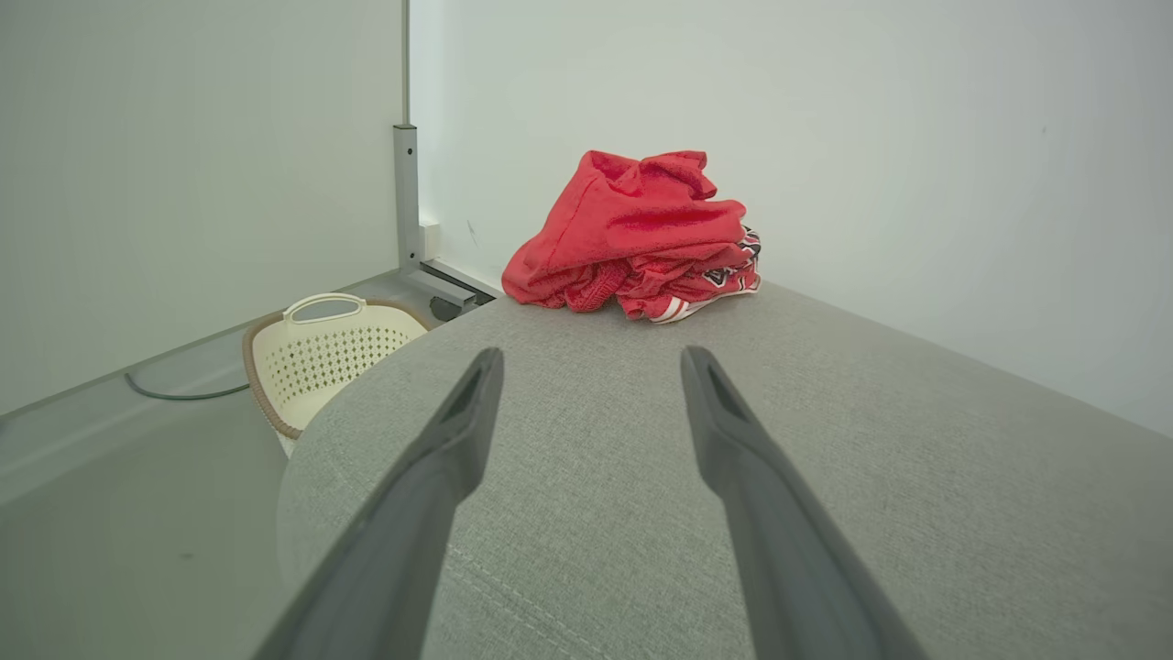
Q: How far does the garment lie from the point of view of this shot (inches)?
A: Depth: 14in.
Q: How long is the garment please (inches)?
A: Best guess, 8in.
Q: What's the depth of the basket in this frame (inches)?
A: I'd say 31in.
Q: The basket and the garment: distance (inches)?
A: Best guess: 27in.
